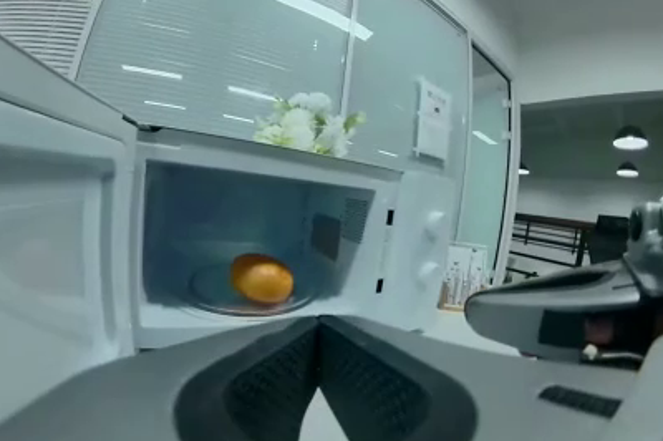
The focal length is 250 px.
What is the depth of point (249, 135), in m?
0.919
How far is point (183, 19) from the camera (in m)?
0.760
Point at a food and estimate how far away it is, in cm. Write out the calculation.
Location: (259, 277)
Endpoints: (231, 279), (292, 279)
Apparent size = 292 − 231 = 61 px
True size ≈ 8.1 cm
Depth = focal length × true size / apparent size = 250 × 8.1 / 61 = 33.2 cm
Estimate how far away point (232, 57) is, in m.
0.862
